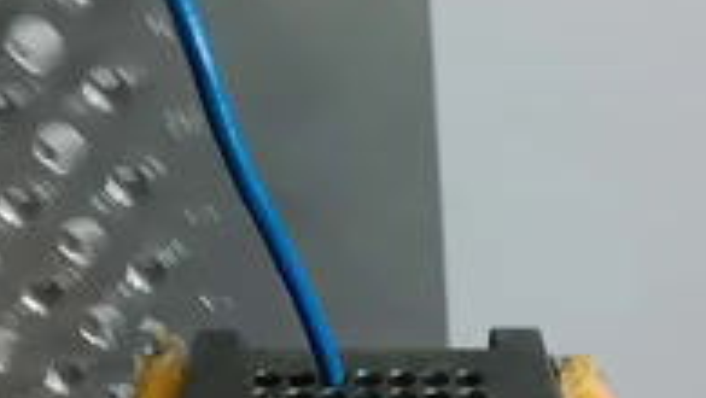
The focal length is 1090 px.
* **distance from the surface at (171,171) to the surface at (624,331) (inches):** 38
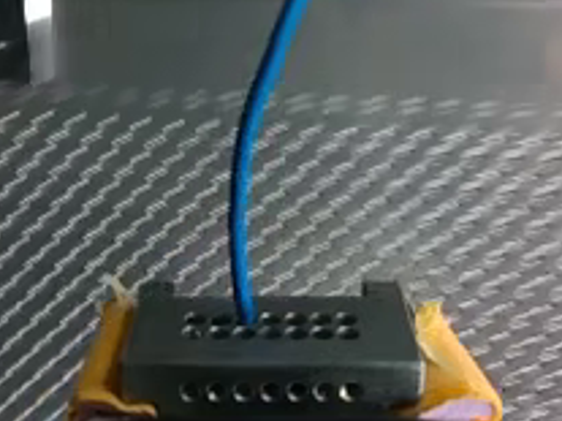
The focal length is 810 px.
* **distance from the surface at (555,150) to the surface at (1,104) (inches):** 12
